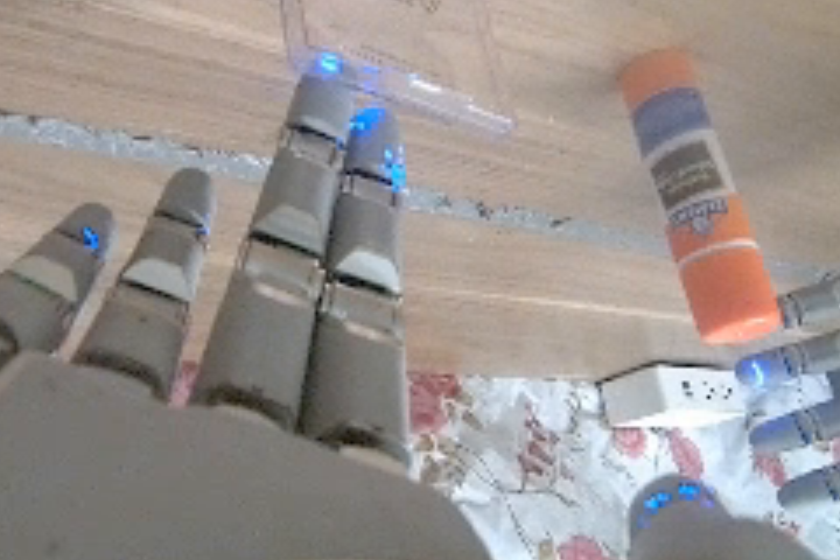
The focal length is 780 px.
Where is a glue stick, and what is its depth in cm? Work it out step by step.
Position in the image: (708, 229)
Opposite edges: (649, 53), (745, 341)
Span in the image = √((745 − 649)² + (341 − 53)²) = 304 px
True span ≈ 10.7 cm
Depth = focal length × true span / span in the image = 780 × 10.7 / 304 = 27.5 cm
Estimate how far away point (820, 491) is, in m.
0.370
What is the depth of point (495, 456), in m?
0.687
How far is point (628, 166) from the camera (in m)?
0.393
